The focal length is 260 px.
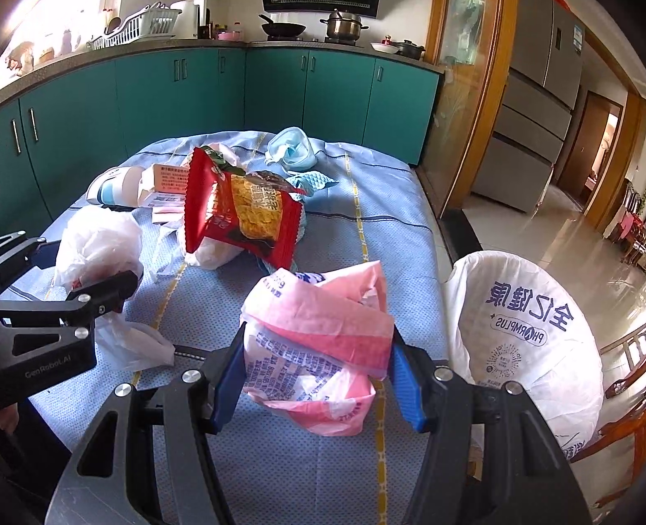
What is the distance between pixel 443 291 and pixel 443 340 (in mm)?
65

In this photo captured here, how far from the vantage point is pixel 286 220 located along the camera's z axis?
0.18m

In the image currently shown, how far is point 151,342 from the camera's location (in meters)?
0.12

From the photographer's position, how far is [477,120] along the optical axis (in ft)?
2.78

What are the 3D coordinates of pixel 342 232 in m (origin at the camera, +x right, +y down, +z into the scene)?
(0.019, -0.030, 0.251)

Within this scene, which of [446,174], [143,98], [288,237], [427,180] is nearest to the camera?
[288,237]

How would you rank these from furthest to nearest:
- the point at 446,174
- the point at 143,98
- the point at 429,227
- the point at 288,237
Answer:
the point at 446,174, the point at 143,98, the point at 429,227, the point at 288,237

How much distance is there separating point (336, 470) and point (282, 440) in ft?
0.12

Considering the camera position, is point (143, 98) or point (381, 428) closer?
point (381, 428)

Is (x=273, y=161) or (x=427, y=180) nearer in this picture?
(x=273, y=161)

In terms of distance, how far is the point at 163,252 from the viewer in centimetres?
20.6

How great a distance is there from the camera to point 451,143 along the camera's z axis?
112.2cm

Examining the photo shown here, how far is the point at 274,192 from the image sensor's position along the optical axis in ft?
0.60

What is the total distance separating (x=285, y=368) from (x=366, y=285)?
4.6 cm

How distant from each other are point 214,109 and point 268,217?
138.7 cm

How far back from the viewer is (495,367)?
0.33m

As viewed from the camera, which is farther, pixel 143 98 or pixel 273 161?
pixel 143 98

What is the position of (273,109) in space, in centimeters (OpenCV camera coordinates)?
(-33.3, -104.6, 150.0)

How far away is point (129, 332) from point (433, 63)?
7.263 ft

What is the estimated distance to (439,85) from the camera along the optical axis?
125.1cm

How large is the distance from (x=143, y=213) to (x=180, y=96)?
0.98m

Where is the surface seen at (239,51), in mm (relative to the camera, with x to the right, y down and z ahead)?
(-517, -1317, 1112)

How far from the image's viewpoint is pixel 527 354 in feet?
0.96
